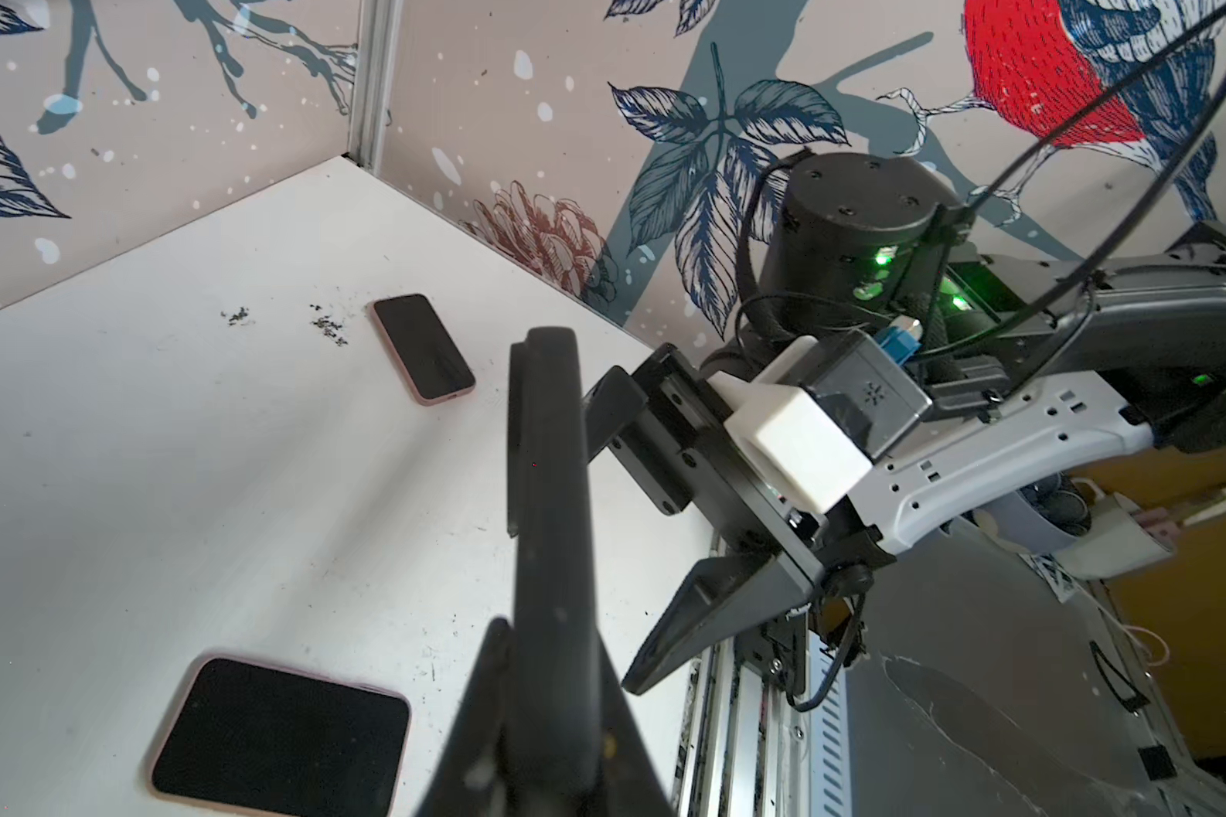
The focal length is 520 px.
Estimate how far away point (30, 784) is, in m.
0.303
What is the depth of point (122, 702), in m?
0.339
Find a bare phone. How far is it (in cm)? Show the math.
Position in the image: (437, 374)
Opposite edges: (397, 360), (447, 331)
Span in pixels = sqrt((447 - 397)**2 + (360 - 331)**2) = 58 px
Physical span ~ 7.0 cm
Distance = focal length * physical span / span in pixels = 520 * 7.0 / 58 = 62.8 cm
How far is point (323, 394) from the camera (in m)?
0.536
